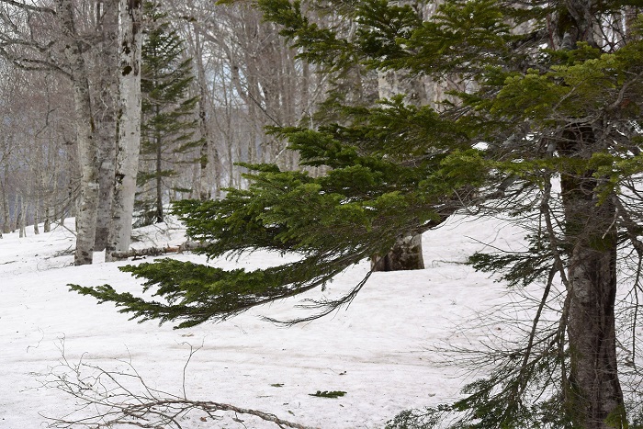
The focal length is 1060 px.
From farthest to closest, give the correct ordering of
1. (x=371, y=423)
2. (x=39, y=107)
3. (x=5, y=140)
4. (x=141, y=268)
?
(x=5, y=140), (x=39, y=107), (x=371, y=423), (x=141, y=268)

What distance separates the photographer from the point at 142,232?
1463 inches

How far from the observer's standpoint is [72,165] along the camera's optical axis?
2199 inches

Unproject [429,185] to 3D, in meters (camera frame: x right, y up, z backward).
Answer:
(0.55, 0.15, -5.37)

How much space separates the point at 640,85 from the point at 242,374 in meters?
6.65

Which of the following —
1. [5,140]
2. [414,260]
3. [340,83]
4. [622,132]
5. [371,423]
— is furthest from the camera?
[5,140]

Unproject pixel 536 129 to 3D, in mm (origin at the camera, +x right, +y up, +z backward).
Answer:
(1368, 542, -6723)

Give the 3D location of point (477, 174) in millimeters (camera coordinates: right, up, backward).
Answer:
(777, 197, -5281)

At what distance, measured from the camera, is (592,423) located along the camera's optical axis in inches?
279

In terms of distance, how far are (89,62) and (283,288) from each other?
117 feet

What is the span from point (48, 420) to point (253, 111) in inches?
1514

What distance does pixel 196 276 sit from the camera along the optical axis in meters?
5.84

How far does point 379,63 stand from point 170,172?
3221 centimetres

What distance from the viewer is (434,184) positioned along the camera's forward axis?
525 centimetres

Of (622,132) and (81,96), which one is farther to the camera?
(81,96)

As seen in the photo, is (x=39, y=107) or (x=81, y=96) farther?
(x=39, y=107)

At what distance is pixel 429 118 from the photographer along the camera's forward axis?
242 inches

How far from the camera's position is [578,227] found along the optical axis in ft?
23.3

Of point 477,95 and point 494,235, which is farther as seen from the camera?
point 494,235

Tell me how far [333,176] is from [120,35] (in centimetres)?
1927

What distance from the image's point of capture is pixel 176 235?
3681 cm

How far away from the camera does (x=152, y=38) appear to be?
38000 mm

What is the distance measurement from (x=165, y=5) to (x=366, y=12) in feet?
102
